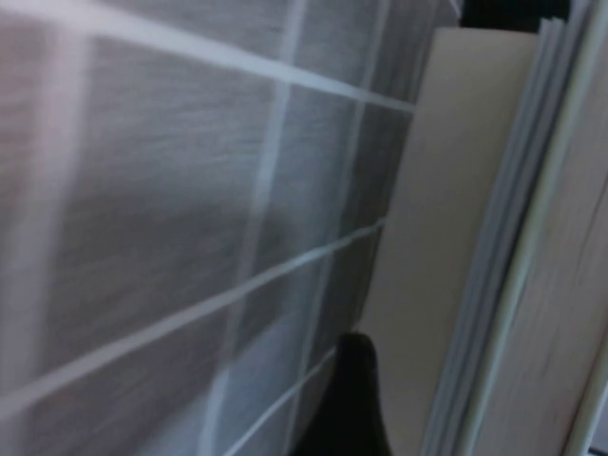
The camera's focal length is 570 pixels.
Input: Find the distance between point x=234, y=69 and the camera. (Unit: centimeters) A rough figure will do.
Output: 10 cm
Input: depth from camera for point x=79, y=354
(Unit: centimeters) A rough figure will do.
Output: 8 cm
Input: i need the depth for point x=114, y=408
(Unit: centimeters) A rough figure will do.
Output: 9 cm
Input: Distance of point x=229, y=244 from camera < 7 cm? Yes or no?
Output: No
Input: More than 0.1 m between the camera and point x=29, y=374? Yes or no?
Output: No
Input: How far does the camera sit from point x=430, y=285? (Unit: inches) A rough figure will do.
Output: 8 in
